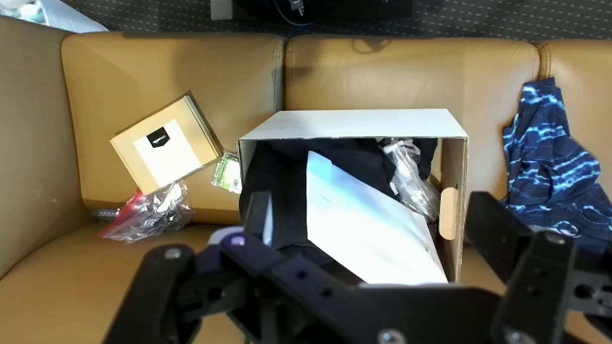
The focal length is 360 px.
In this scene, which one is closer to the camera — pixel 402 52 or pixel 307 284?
pixel 307 284

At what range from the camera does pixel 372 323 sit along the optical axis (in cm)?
7.3

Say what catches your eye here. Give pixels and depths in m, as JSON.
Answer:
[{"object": "paper", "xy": [362, 225], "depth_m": 0.602}, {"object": "plastic bag", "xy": [153, 215], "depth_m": 0.970}, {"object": "small green packet", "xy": [227, 172], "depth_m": 0.914}, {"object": "tan package", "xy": [165, 145], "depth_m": 0.893}, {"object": "box", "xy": [351, 125], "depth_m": 0.703}]

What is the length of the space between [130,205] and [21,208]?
0.229 m

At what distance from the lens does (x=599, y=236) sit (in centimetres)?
84.6

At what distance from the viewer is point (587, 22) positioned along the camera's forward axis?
1164 mm

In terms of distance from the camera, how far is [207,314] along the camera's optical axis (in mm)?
114

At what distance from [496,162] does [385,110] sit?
0.299m

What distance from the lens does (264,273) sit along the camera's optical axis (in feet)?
0.304

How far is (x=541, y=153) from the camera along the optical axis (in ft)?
2.725

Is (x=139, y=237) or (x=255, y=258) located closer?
(x=255, y=258)

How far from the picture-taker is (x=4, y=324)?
680 millimetres

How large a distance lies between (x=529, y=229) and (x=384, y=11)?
1233 millimetres

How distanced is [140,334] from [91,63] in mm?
1031

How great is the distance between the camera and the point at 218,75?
88.5 centimetres

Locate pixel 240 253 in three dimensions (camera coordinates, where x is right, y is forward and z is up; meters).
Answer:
(-0.020, 0.110, -0.025)

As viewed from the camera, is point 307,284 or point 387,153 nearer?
point 307,284

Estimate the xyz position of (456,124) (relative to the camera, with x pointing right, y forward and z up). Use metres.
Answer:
(0.269, 0.651, 0.086)
